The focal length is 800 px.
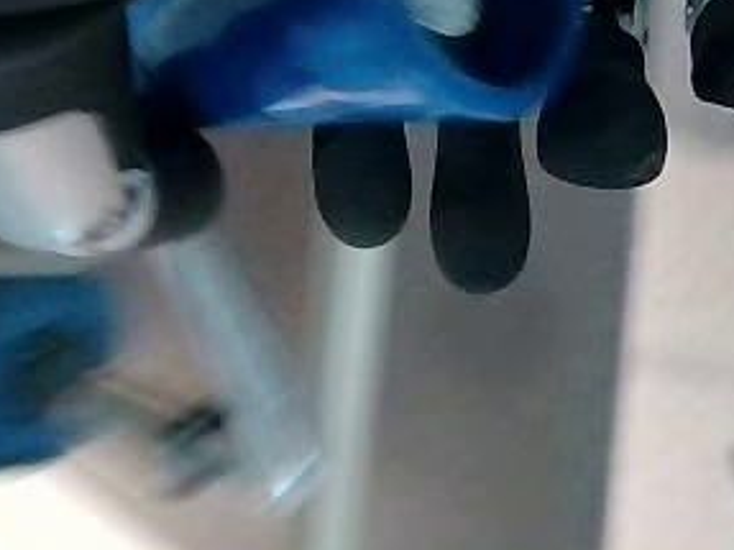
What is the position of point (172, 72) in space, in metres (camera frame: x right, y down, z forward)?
(-0.021, -0.022, 0.090)

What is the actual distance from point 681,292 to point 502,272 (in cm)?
44.0

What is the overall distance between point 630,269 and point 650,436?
0.381 ft

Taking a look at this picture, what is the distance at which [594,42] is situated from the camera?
12.8 cm

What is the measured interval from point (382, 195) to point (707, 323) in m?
0.451

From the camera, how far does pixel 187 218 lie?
99 millimetres

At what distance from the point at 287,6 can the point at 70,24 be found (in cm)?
2.0

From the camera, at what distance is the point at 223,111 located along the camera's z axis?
0.090 m

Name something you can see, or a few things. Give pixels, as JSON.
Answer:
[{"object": "blue handle", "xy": [369, 8]}]

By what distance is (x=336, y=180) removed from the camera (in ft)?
0.394

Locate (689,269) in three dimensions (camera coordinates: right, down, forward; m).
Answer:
(0.215, -0.002, 0.518)

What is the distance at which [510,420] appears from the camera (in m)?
0.635

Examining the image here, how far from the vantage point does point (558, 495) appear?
0.614 meters

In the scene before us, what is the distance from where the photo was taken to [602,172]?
0.407ft

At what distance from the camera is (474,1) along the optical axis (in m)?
0.078
